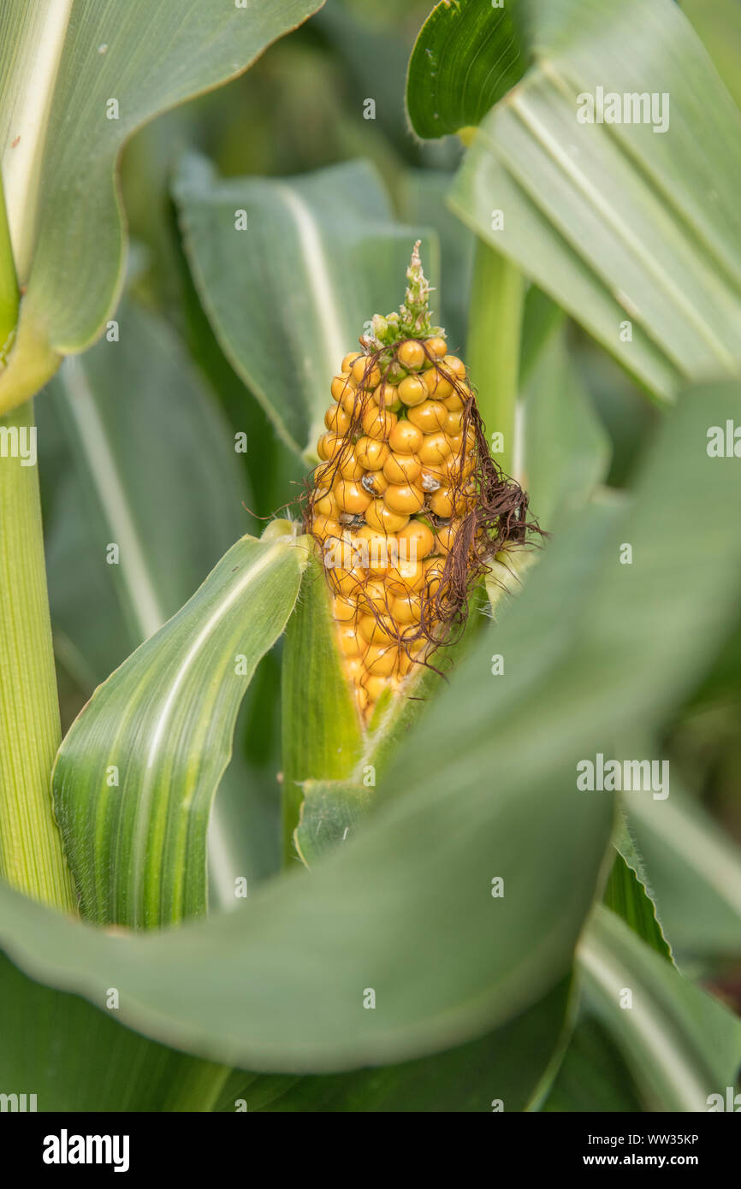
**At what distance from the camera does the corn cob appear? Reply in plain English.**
I'd estimate 33.9 cm.

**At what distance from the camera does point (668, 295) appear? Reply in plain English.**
I'd estimate 32.6 cm.

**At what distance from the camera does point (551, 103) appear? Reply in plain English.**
I'd estimate 33.1 cm.

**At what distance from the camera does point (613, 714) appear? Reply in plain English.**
I'd estimate 21.3 cm.

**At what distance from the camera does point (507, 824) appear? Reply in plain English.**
I'd estimate 22.5 cm.

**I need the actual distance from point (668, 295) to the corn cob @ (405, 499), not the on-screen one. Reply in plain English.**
That's roughly 8.6 cm.

